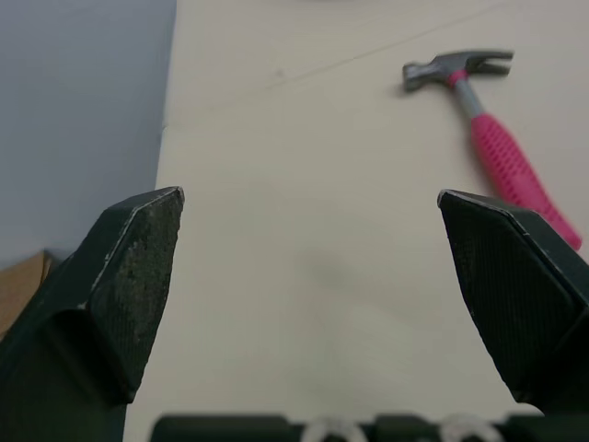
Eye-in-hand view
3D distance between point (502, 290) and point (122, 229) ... 7cm
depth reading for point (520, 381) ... 7cm
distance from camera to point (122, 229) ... 6cm
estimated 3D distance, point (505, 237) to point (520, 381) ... 3cm
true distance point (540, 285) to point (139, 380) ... 7cm
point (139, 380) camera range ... 7cm
